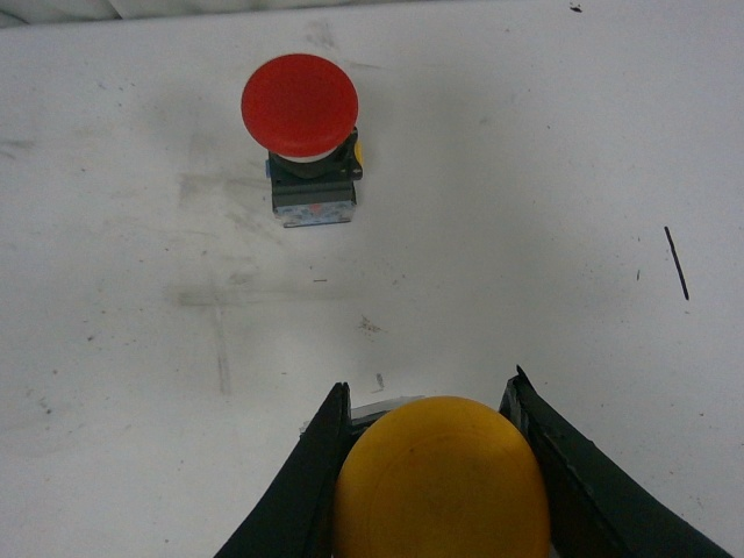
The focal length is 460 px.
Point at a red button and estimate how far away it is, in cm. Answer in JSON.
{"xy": [298, 105], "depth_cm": 15.2}
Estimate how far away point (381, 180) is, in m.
0.226
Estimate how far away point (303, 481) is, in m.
0.071
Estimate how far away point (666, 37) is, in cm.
25.7
